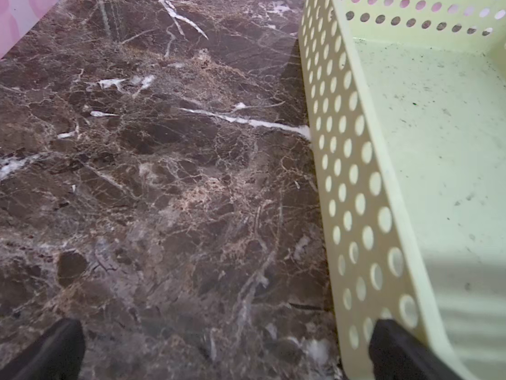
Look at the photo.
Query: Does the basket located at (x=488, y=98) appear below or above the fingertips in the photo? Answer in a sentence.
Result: The basket located at (x=488, y=98) appears above the fingertips in the photo.
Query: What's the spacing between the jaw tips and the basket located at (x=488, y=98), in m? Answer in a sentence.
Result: The basket located at (x=488, y=98) sits 0.302m from the gripper's fingertips.
